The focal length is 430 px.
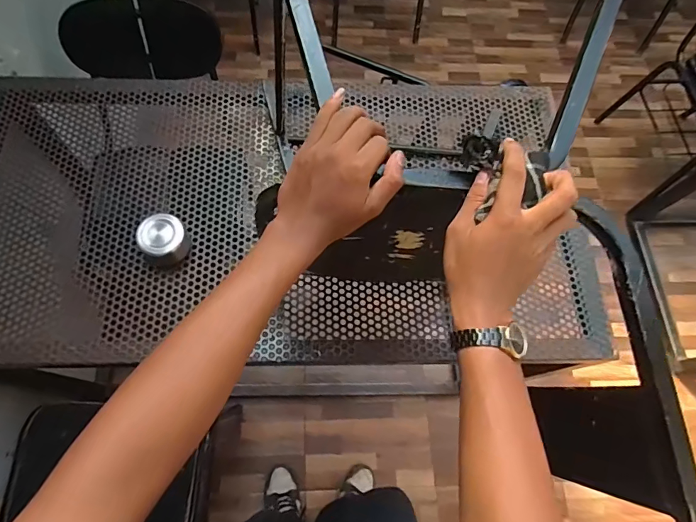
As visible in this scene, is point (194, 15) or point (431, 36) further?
point (431, 36)

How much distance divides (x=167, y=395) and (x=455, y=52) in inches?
85.23

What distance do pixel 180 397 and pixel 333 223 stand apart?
0.626 feet

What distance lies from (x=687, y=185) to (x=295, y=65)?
1556mm

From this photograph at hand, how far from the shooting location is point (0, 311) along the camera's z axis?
0.690 metres

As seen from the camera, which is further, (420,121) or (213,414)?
(420,121)

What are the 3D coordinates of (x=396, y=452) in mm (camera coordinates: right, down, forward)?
(144, 583, 1332)

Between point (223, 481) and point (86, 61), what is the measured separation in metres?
1.218

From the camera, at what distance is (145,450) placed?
273 millimetres

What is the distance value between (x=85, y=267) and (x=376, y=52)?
1.794 m

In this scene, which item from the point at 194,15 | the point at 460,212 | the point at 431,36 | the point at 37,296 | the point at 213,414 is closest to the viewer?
the point at 213,414

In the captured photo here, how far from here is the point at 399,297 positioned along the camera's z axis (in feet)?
2.555

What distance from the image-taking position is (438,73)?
204.1cm

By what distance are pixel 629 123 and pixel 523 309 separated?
57.88 inches

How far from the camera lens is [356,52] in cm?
208.6

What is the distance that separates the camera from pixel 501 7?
2.160 metres

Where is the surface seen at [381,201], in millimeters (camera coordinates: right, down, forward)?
(30, -55, 400)

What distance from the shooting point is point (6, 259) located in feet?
2.444

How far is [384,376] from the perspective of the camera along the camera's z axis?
1.480m

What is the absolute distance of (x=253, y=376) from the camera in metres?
1.389

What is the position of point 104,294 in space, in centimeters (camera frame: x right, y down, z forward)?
(-41.8, 5.8, 71.6)

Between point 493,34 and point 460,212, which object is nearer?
point 460,212

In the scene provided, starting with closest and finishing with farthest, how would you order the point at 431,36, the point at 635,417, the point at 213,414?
the point at 213,414 → the point at 635,417 → the point at 431,36
